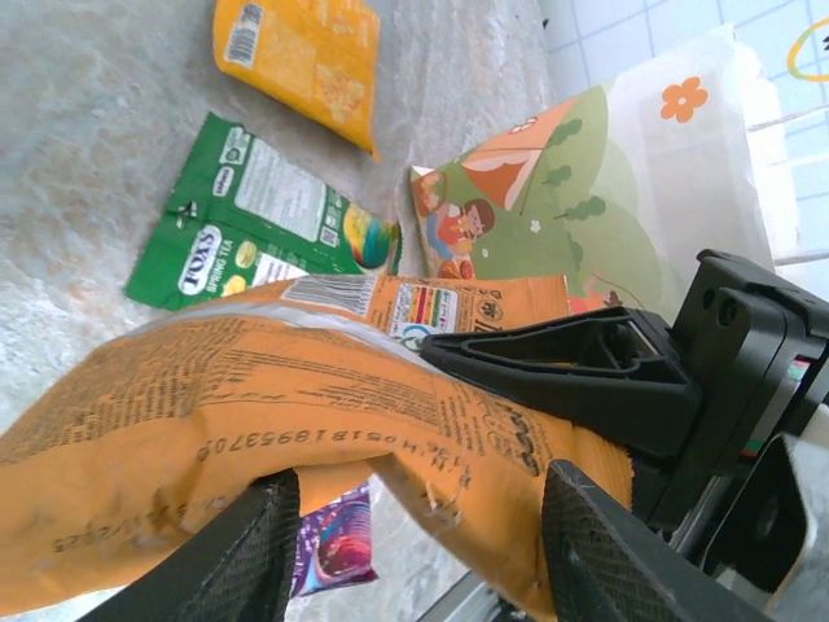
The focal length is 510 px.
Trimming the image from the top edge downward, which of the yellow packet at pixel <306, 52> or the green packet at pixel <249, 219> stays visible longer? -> The green packet
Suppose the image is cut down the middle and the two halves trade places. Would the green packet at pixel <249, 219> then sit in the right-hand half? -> Yes
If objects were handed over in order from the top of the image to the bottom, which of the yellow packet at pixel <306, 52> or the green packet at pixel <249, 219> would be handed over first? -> The yellow packet
